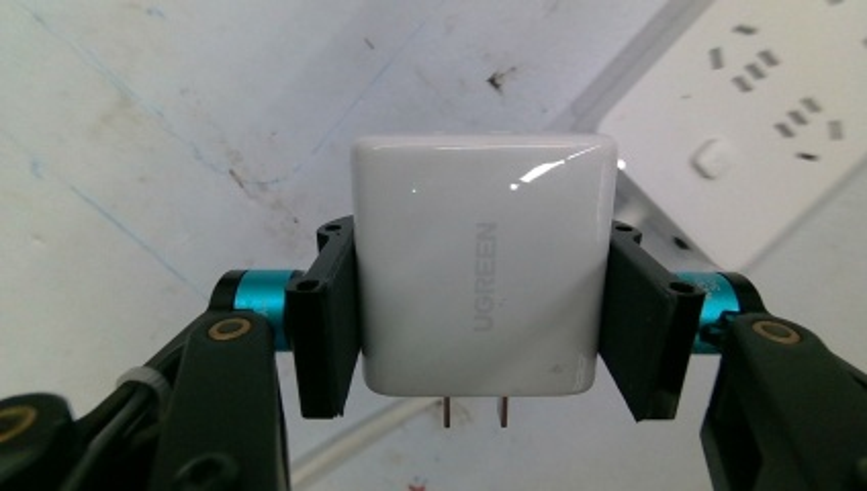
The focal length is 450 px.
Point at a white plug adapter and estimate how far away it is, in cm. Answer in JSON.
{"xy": [483, 209], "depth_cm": 8.2}
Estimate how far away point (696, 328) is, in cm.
7.1
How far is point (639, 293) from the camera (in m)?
0.078
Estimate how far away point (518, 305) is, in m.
0.087
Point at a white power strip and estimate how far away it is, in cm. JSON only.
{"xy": [735, 123], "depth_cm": 17.0}
